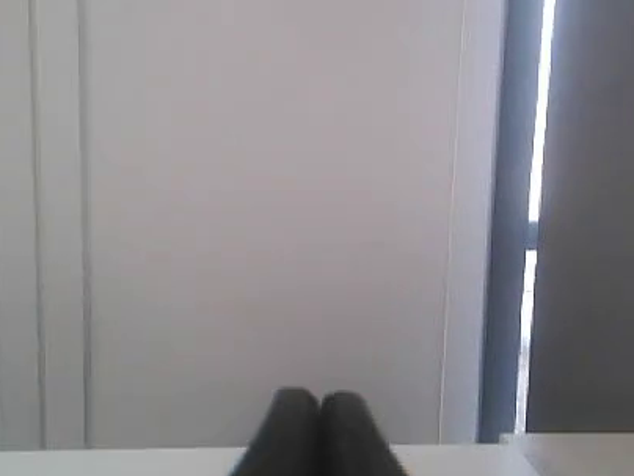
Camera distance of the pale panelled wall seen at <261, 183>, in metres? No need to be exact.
About 1.06 m
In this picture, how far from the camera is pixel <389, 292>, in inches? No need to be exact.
About 43 in
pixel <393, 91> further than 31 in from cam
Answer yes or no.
Yes
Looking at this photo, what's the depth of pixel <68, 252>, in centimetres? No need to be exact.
About 107 cm
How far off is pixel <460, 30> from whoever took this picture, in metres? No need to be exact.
About 1.05 m
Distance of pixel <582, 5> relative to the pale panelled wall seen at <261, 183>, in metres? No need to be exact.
About 0.48 m
